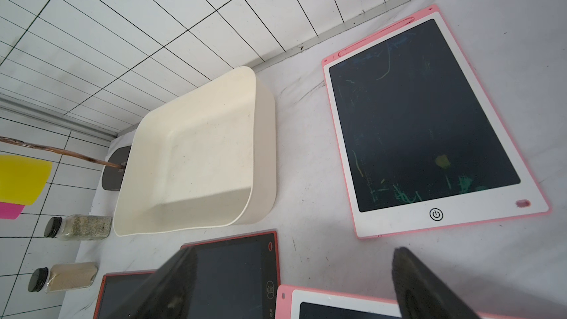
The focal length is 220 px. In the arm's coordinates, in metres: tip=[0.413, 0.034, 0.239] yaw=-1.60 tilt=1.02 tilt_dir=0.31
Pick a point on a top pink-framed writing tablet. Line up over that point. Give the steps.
Top pink-framed writing tablet: pixel (434, 166)
Going straight down, the gripper lands at: (382, 257)
Offset right in the image ≈ 0.075 m
Offset up in the image ≈ 0.091 m
Image right, in the arm's axes = (cos(yaw), sin(yaw)) = (cos(-1.60), sin(-1.60)) = (-0.029, -1.000)
Image up, in the arm's axes = (-sin(yaw), cos(yaw)) = (1.000, -0.029)
Move = offset right × image right + offset up × image up = 0.075 × (-0.029, -1.000) + 0.091 × (1.000, -0.029) = (0.089, -0.078) m
Goal = tip + move = (0.413, 0.034) + (0.089, -0.078) = (0.502, -0.044) m
Distance to move = √(0.089² + (-0.078)²) = 0.118 m
Already lined up (within 0.02 m)? 0.118 ≥ 0.02, so no
